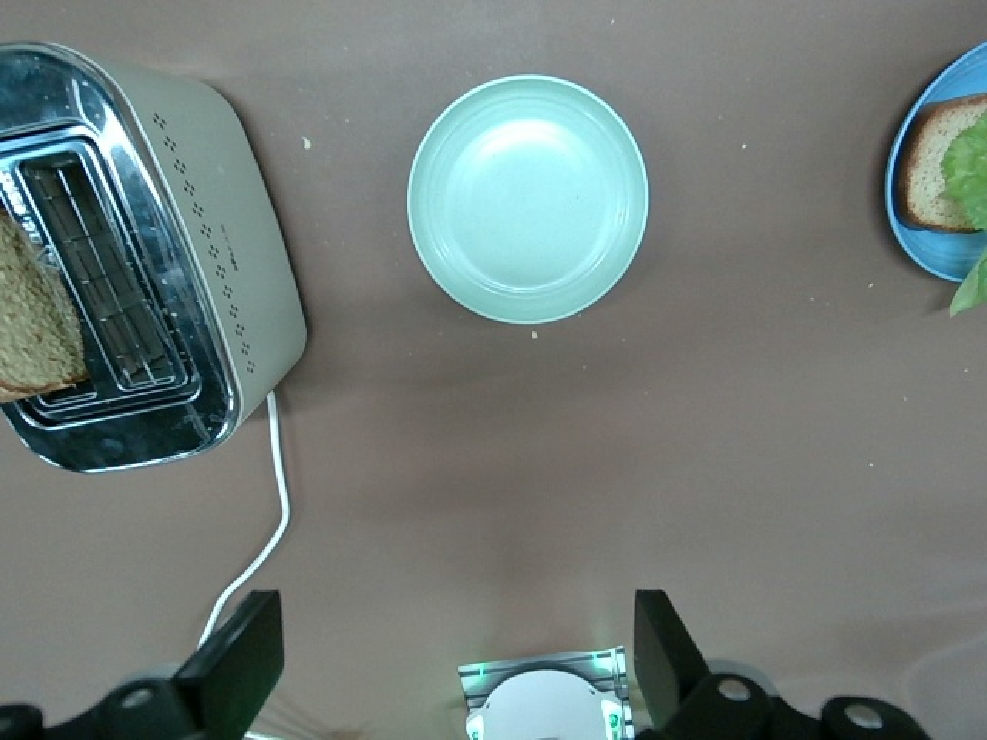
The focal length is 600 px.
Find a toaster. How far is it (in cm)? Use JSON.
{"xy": [131, 184], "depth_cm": 32.9}
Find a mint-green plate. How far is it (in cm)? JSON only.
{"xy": [529, 181], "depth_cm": 50.2}
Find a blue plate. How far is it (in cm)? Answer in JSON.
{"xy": [947, 255], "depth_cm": 52.7}
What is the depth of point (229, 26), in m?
0.463
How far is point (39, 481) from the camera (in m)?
0.602
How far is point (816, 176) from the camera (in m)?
0.513
